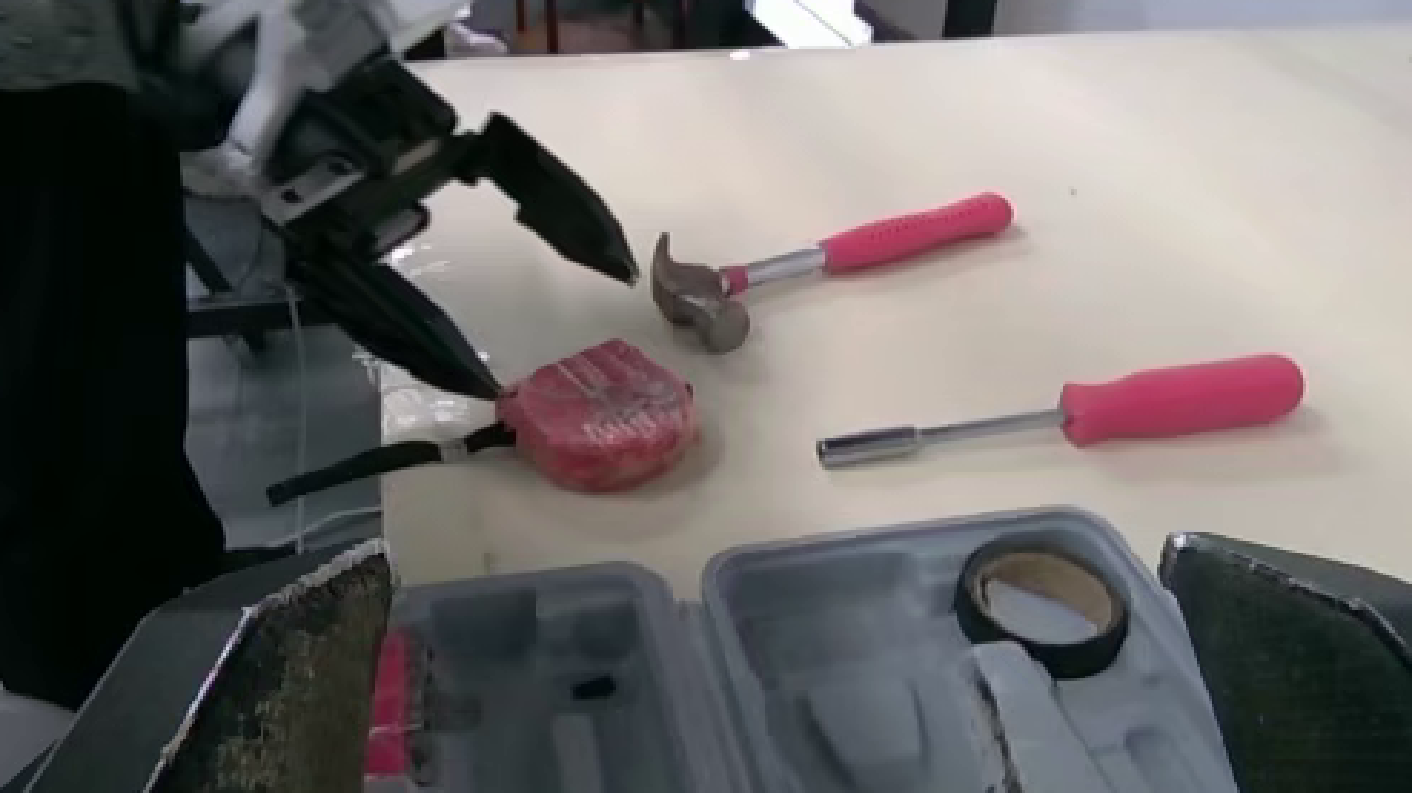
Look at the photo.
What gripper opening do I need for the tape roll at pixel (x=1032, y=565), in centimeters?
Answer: 4.3 centimeters
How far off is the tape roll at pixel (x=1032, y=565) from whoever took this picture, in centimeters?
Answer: 30.7 centimeters
